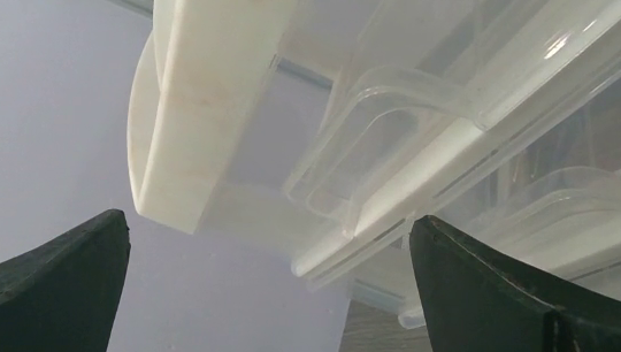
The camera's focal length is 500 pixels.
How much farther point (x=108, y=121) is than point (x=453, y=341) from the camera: 50.4 cm.
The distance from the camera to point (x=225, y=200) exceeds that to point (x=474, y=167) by 7.9 cm.
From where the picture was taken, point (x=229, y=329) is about 59.0 cm away.
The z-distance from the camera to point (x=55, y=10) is 64.8 cm.
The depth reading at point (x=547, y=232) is 19.1 cm.
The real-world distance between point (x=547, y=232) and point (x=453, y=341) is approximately 9.3 cm.
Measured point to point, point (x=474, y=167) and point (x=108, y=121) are 56.9 cm apart.
